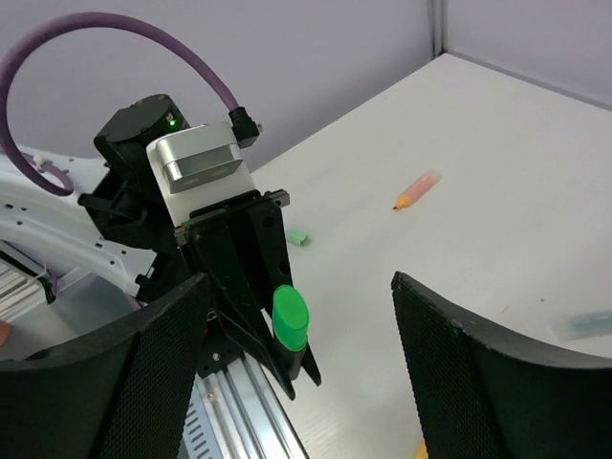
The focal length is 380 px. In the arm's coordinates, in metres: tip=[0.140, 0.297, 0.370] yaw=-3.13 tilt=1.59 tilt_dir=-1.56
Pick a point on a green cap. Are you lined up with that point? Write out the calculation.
Green cap: at (290, 311)
Spot straight below the gripper: (394, 456)
Error right in the image ≈ -0.018 m
Error up in the image ≈ 0.011 m
Image right, in the arm's axes = (cos(yaw), sin(yaw)) = (cos(-3.13), sin(-3.13)) = (-1.000, -0.012)
Image up, in the arm's axes = (-sin(yaw), cos(yaw)) = (0.012, -1.000)
Move = error right · image right + error up · image up = -0.018 · (-1.000, -0.012) + 0.011 · (0.012, -1.000) = (0.018, -0.011) m
New position = tip + move = (0.140, 0.297) + (0.018, -0.011) = (0.158, 0.286) m
Distance to move = √(0.018² + (-0.011)²) = 0.021 m
Lined up (within 0.02 m)? 0.021 ≥ 0.02, so no
